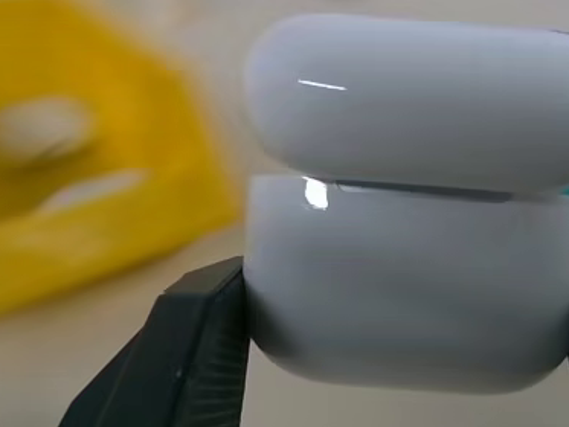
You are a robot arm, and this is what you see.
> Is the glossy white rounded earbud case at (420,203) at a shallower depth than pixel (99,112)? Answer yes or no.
Yes.
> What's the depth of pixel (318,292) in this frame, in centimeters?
Looks like 9 cm.
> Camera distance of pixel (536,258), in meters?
Looks like 0.08 m.
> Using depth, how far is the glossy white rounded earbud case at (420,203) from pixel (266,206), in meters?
The distance is about 0.02 m.
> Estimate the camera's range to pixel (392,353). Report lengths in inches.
I'd say 3 in.
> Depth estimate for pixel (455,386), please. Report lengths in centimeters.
Depth: 8 cm.
